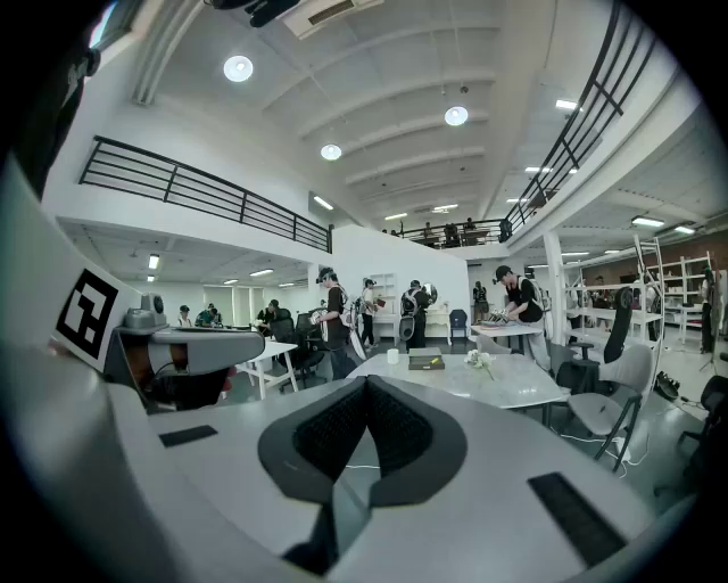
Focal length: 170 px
### Depth to the screwdriver at <435, 361>, please.
A) 1.9 m
B) 1.1 m
B

### Camera distance of the spot at pixel <487, 347>?
A) 1.4 m
B) 5.0 m
C) 2.7 m
A

### How far from the spot at pixel <487, 347> is the spot at pixel <420, 304>?
A) 0.9 m
B) 1.9 m
B

